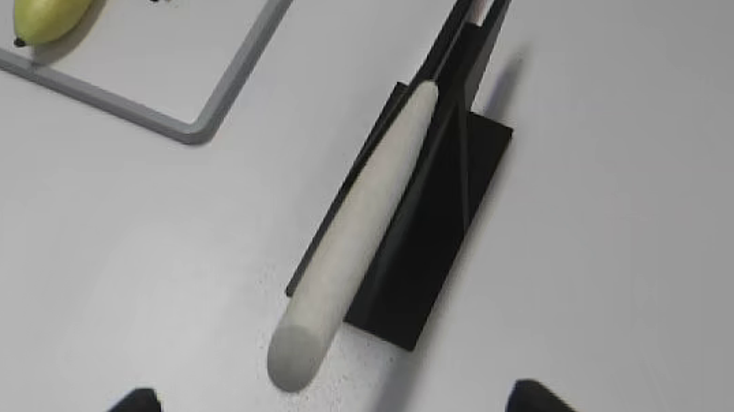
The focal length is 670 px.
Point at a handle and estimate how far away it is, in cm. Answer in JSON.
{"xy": [340, 262], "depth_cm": 22.5}
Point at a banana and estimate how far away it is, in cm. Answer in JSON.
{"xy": [44, 18], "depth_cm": 39.2}
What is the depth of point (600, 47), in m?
0.43
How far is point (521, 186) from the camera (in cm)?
40.2
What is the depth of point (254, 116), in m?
0.41
